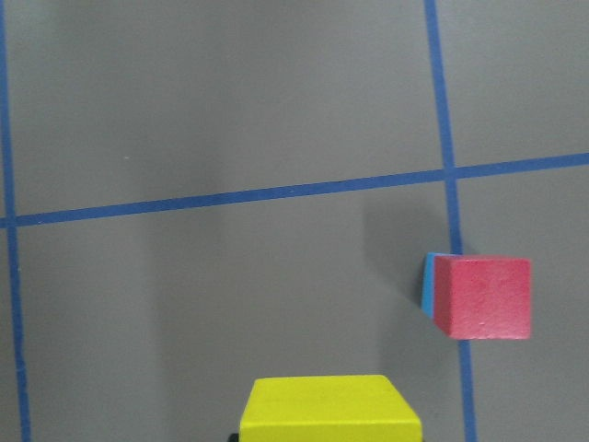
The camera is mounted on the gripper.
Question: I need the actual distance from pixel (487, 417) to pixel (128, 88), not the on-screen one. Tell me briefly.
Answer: ~42.9 cm

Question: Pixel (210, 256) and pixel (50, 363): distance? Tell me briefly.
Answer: Around 18.0 cm.

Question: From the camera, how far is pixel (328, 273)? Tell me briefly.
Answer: Around 37.5 cm.

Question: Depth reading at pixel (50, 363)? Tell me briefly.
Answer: Looks like 39.3 cm.

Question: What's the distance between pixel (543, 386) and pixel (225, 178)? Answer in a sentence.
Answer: They're about 32.7 cm apart.

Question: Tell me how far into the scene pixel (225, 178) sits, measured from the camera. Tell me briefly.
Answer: 38.3 cm.

